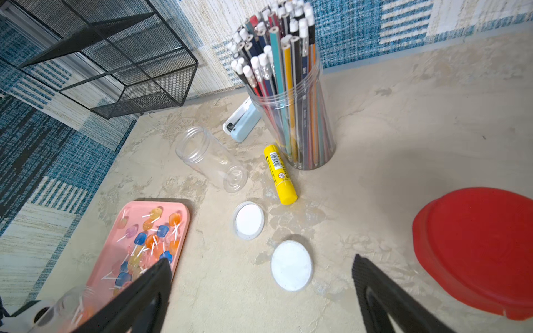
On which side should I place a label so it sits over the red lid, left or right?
Right

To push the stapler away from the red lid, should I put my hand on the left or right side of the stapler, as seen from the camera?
Right

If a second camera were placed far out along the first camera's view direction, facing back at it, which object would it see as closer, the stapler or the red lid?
The stapler

